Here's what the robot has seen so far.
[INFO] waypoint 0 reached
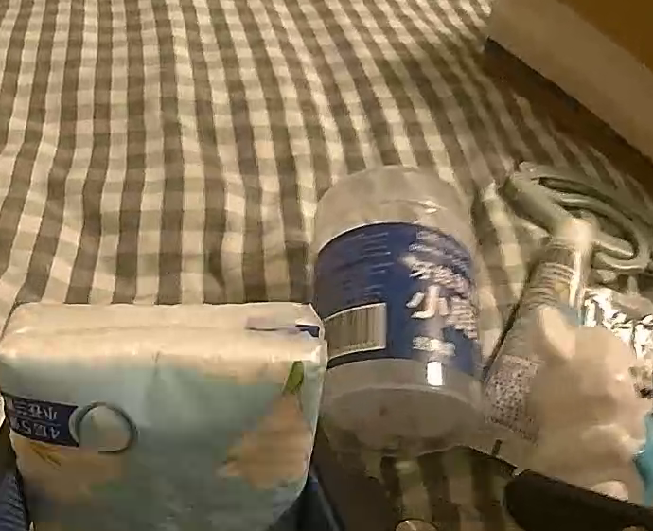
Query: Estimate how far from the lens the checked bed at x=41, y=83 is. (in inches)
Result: 11.2 inches
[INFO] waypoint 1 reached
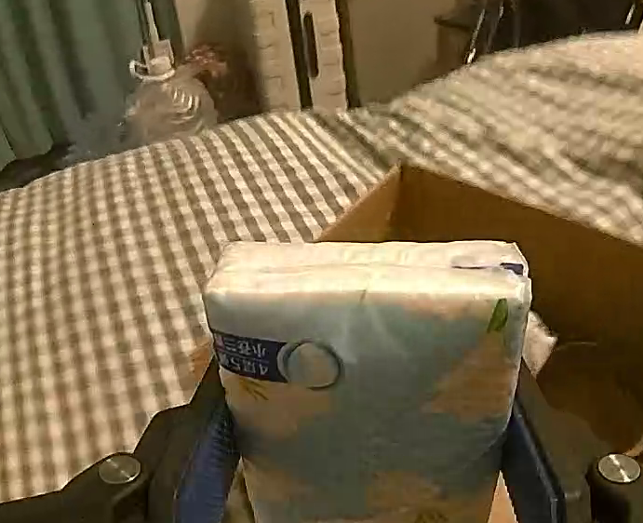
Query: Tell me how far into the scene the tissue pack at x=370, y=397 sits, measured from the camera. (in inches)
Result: 3.5 inches
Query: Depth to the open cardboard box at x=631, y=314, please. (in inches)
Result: 11.2 inches
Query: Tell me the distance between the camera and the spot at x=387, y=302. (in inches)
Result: 3.3 inches
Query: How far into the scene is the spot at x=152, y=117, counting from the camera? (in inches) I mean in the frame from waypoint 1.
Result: 57.0 inches
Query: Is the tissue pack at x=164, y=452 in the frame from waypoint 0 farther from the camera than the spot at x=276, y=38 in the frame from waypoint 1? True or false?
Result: false
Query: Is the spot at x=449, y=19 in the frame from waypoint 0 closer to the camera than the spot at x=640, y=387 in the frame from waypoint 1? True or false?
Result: false
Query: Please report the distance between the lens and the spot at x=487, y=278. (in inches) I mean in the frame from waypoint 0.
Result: 9.4 inches
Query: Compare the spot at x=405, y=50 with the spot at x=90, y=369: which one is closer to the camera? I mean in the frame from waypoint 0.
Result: the spot at x=90, y=369
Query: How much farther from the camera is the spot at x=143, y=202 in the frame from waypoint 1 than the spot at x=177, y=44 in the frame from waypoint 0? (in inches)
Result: 7.4 inches
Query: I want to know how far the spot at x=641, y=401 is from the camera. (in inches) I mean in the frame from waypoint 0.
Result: 5.9 inches
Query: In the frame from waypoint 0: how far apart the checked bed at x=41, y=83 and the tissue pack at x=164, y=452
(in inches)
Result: 10.7 inches
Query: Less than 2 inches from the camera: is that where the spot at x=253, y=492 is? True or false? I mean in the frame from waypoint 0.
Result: false
